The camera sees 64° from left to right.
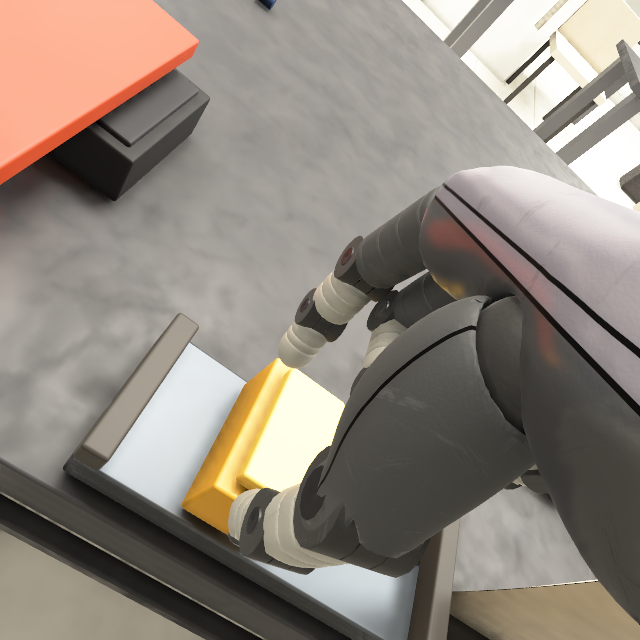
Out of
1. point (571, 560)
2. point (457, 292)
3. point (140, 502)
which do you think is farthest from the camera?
point (571, 560)

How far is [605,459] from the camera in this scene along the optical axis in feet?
0.176

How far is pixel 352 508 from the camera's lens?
0.091 meters

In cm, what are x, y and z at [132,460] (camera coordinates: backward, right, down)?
(-25.0, -9.1, 6.8)

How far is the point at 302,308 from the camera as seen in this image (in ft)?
0.585

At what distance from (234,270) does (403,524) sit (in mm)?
306

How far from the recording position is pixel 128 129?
0.320 meters

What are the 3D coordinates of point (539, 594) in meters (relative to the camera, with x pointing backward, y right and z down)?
(-0.280, 0.119, 0.149)

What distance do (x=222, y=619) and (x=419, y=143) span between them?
0.567 metres

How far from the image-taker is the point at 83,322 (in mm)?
292

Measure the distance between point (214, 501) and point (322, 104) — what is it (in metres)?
0.462

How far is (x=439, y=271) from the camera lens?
10.7cm

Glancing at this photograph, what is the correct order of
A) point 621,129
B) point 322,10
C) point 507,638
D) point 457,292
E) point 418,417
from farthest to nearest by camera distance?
point 621,129, point 322,10, point 507,638, point 457,292, point 418,417

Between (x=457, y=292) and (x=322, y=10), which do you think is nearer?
(x=457, y=292)

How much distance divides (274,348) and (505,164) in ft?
1.980

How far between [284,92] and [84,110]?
0.299 metres

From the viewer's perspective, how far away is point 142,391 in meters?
0.250

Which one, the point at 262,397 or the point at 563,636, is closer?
the point at 262,397

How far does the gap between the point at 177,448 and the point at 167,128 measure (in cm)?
21.3

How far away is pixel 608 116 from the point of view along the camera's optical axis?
2.389 m

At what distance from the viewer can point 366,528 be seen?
0.091 m

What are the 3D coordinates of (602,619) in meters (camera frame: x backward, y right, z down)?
(-0.262, 0.143, 0.152)

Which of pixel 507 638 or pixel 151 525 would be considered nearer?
pixel 151 525
